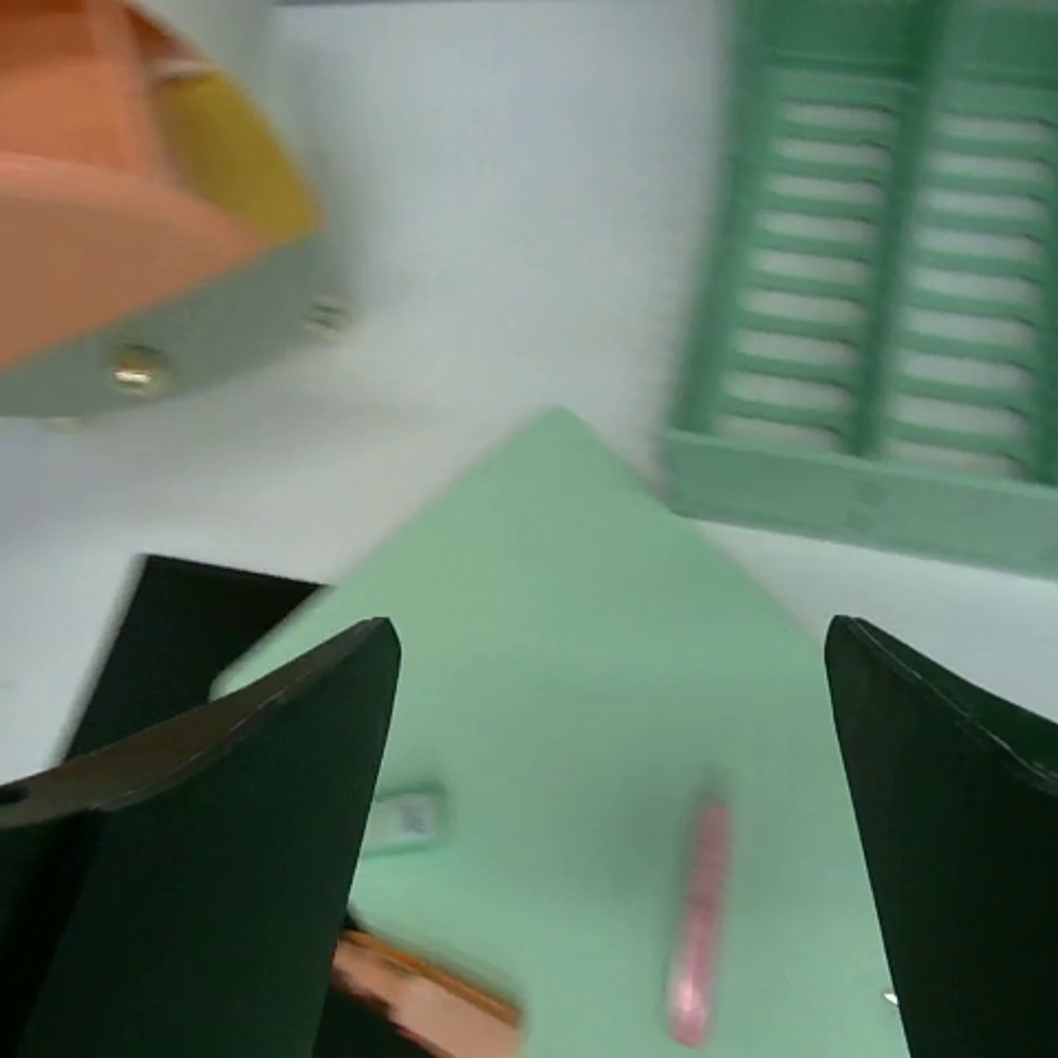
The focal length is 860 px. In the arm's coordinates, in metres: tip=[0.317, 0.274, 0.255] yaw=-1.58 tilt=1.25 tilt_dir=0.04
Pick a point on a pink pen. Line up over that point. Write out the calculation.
Pink pen: pixel (693, 968)
Going straight down, the gripper lands at: (697, 776)
Offset right in the picture ≈ -0.004 m
Offset up in the picture ≈ -0.074 m
Picture right, in the arm's axes = (cos(yaw), sin(yaw)) = (cos(-1.58), sin(-1.58)) = (-0.009, -1.000)
Picture up, in the arm's axes = (-sin(yaw), cos(yaw)) = (1.000, -0.009)
Move = offset right · picture right + offset up · picture up = -0.004 · (-0.009, -1.000) + (-0.074) · (1.000, -0.009) = (-0.074, 0.005) m
Target = tip + move = (0.317, 0.274) + (-0.074, 0.005) = (0.243, 0.279) m
Distance to move = √((-0.074)² + 0.005²) = 0.074 m
Lined up before moving (within 0.02 m)? 0.074 ≥ 0.02, so no
